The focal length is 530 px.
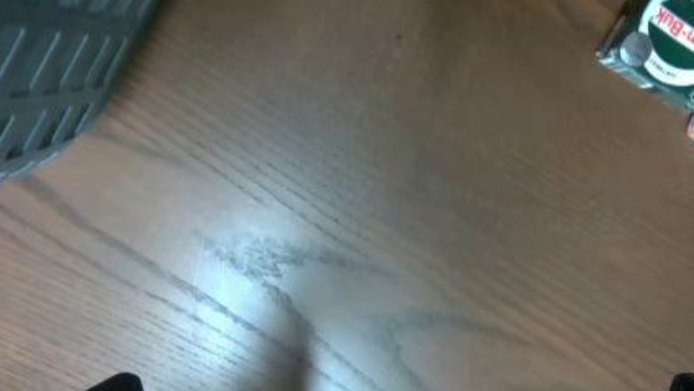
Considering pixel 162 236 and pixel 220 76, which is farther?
pixel 162 236

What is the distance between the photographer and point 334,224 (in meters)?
0.332

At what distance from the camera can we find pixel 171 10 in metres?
0.316

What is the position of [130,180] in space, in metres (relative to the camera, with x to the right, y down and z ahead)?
(-0.130, -0.008, 0.336)

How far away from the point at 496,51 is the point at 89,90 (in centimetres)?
21.9

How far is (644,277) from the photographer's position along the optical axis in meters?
0.324

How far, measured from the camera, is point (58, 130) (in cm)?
27.4

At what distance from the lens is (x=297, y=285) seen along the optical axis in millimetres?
341

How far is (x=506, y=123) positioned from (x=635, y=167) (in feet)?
0.283

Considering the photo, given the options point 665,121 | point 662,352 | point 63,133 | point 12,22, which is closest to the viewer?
point 12,22

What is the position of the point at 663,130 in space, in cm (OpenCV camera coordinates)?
(19.3, -4.0, 30.7)

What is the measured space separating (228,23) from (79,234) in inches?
6.27

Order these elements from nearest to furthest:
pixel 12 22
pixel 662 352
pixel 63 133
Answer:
pixel 12 22, pixel 63 133, pixel 662 352

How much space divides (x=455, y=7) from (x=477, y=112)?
0.199 ft

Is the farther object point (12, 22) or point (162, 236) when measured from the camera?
point (162, 236)

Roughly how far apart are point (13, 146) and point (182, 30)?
11.6 cm

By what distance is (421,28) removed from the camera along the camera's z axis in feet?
1.008

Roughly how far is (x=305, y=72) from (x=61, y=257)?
0.192m

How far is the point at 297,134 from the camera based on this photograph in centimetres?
32.3

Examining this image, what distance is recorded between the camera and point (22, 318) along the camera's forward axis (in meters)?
0.357

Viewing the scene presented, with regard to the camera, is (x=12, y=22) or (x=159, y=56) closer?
(x=12, y=22)

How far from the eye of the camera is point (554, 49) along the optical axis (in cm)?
30.4

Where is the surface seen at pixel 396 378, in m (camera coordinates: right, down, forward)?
(0.034, 0.123, 0.349)
